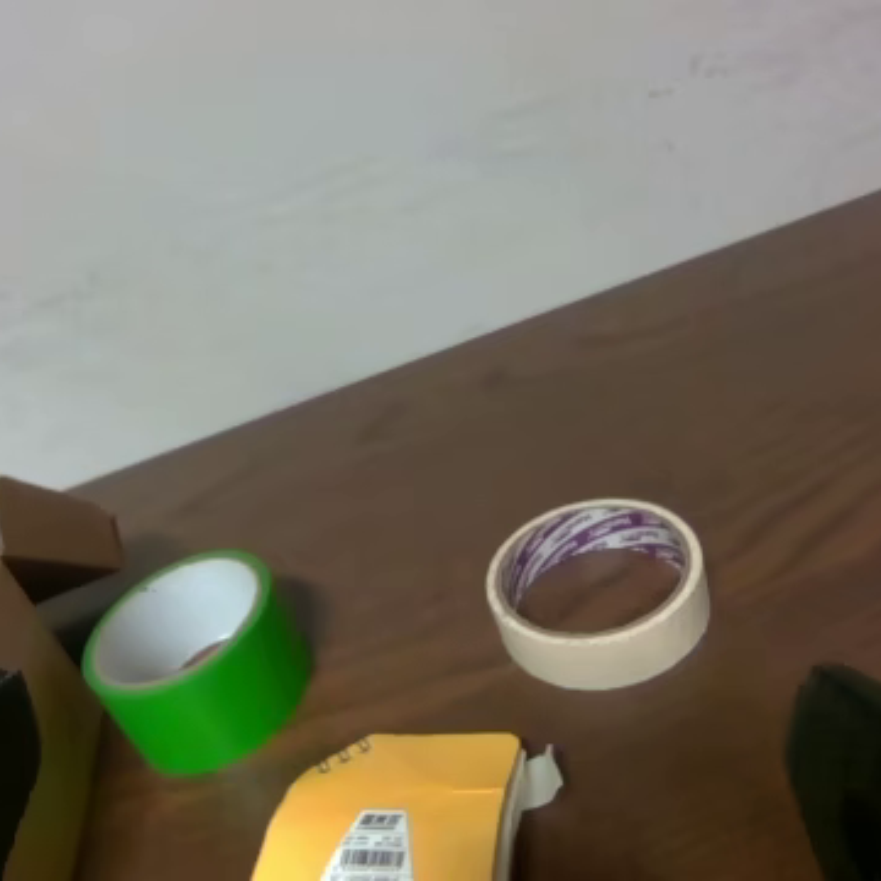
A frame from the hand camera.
How far is the tape roll near x=226, y=661 from my fingertips? A rough figure will do. 24 centimeters away.
